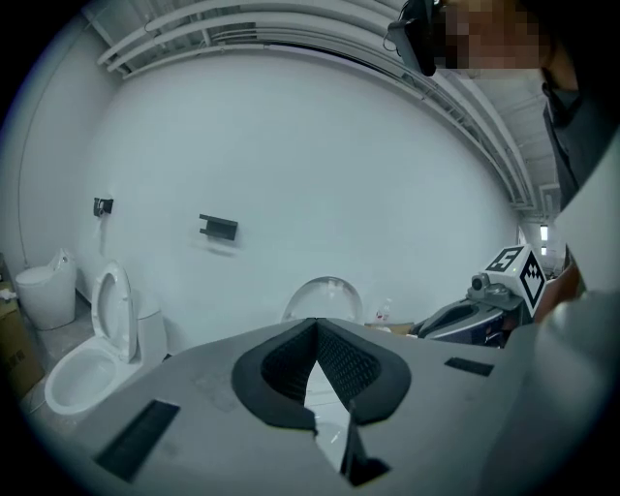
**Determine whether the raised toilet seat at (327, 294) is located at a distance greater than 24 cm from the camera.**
yes

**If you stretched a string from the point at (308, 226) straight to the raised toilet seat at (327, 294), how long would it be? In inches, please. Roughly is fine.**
14 in

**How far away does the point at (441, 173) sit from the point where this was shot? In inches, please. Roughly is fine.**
35 in

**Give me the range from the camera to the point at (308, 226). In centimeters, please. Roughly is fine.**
74 cm

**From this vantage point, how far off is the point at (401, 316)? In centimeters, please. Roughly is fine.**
90 cm

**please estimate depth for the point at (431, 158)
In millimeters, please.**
865 mm

